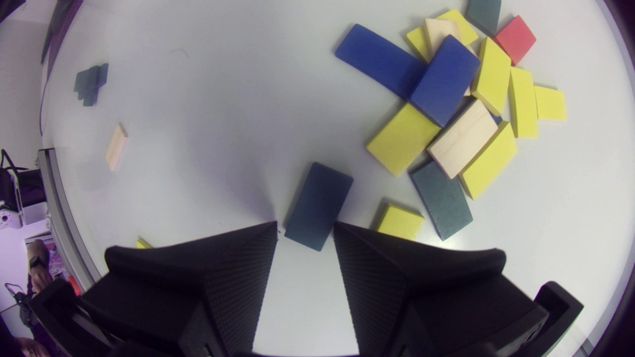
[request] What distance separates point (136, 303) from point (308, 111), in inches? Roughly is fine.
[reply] roughly 4 in
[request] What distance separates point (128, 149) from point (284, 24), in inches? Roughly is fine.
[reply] roughly 6 in
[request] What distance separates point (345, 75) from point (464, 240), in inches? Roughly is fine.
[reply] roughly 4 in
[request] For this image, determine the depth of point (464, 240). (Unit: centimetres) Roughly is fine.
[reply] I'd say 10 cm.
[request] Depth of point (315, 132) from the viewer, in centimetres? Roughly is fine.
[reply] Point (315, 132) sits about 11 cm away.
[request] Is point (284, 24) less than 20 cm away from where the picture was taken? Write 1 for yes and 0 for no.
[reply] 1
